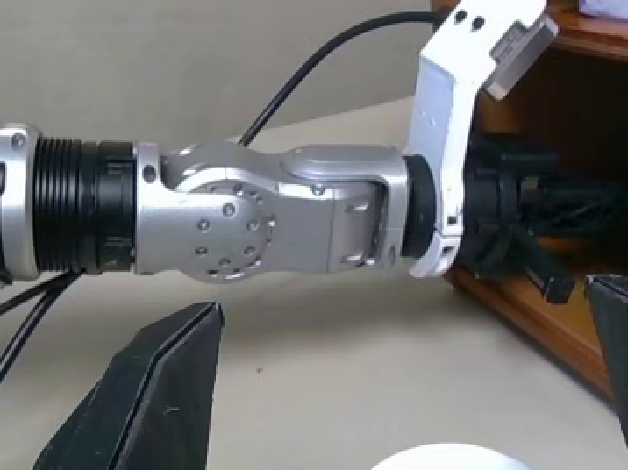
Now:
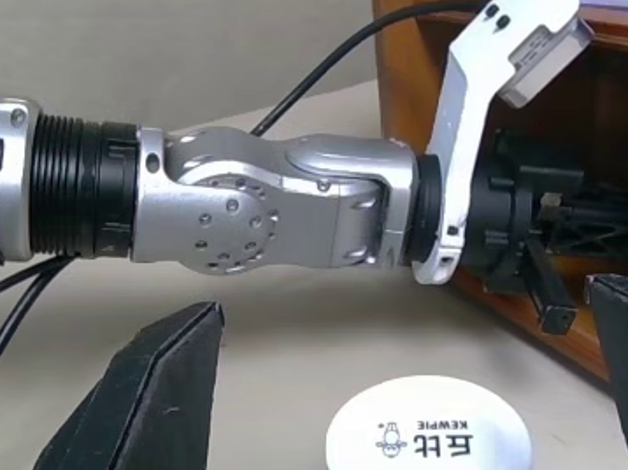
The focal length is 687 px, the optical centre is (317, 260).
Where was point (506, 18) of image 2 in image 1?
moved
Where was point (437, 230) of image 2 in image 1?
moved
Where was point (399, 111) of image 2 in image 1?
hidden
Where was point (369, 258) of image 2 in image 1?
moved
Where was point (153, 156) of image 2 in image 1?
moved
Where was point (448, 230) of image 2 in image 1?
moved
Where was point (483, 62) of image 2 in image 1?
moved
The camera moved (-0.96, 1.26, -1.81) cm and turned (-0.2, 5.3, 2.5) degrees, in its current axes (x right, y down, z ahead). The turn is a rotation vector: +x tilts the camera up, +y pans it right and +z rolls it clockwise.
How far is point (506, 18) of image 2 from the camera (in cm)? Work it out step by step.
Same point in image 1: it moved, so can't triangulate
Estimated depth ≈ 25.8 cm
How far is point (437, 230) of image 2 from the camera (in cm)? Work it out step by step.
Same point in image 1: it moved, so can't triangulate
Estimated depth ≈ 27.8 cm
